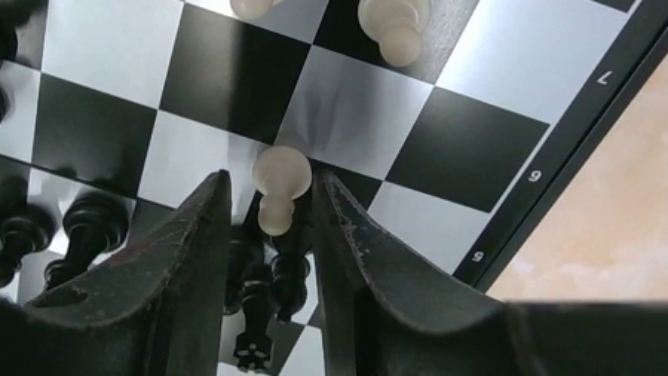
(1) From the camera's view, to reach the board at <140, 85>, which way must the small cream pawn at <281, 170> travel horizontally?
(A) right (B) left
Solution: B
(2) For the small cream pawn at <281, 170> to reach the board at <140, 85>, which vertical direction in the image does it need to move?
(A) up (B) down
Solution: A
